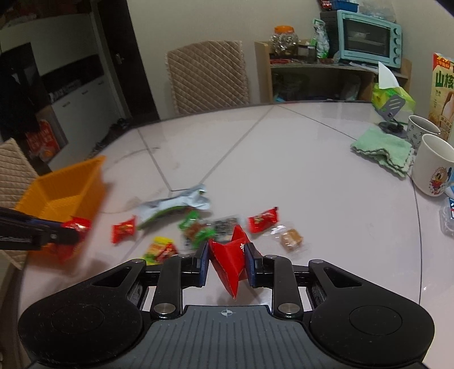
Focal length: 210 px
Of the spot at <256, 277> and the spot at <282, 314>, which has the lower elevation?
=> the spot at <256, 277>
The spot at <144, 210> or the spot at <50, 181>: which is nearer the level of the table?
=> the spot at <144, 210>
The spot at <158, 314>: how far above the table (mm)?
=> 167 mm
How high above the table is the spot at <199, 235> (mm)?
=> 37 mm
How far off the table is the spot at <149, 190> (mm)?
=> 0 mm
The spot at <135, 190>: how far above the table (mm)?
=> 0 mm
